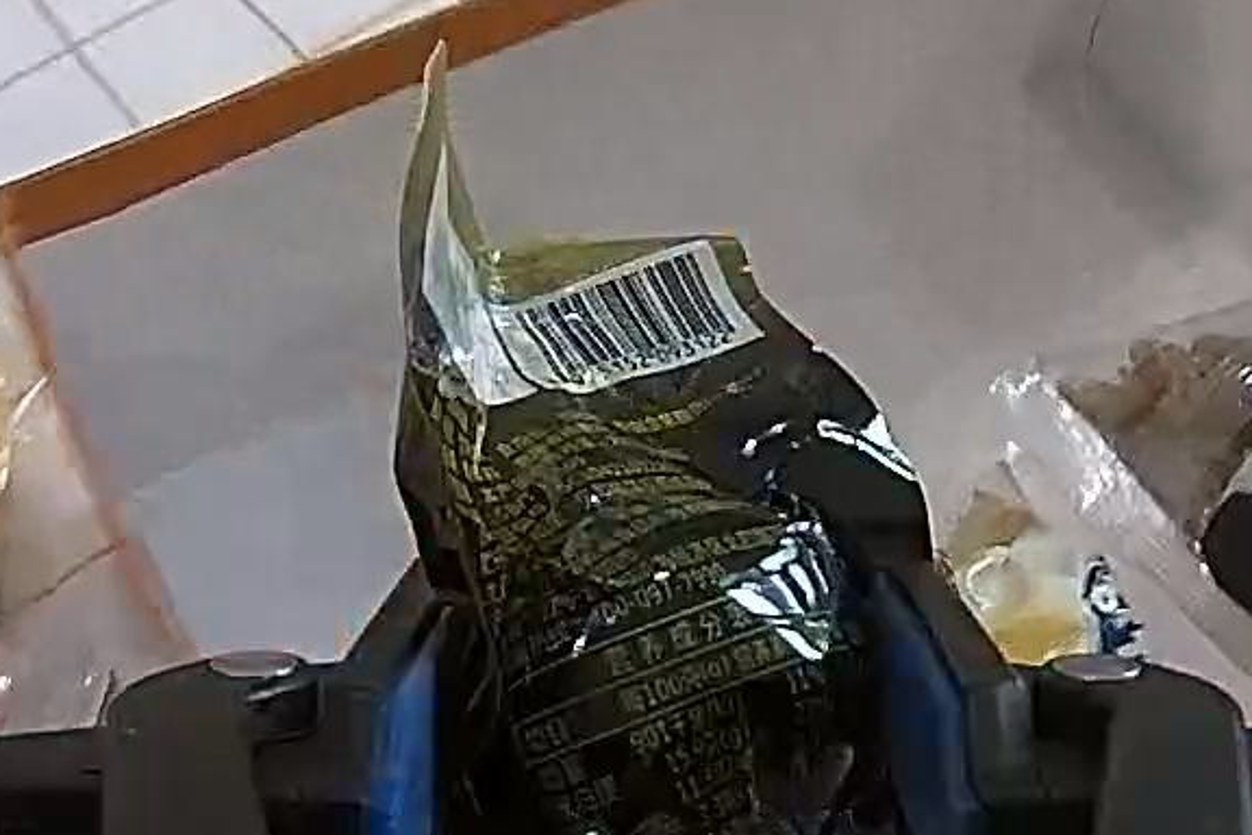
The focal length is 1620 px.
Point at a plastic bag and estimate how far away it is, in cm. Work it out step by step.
Location: (653, 494)
Opposite edges: (421, 559), (920, 500)
Size in pixels = sqrt((920 - 421)^2 + (559 - 500)^2) = 502 px
Real size: about 4.5 cm
Distance from the camera = focal length * real size / size in pixels = 1620 * 4.5 / 502 = 14.5 cm
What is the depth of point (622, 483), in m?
0.142
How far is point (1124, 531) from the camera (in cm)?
19.9
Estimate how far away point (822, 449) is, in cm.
14.9
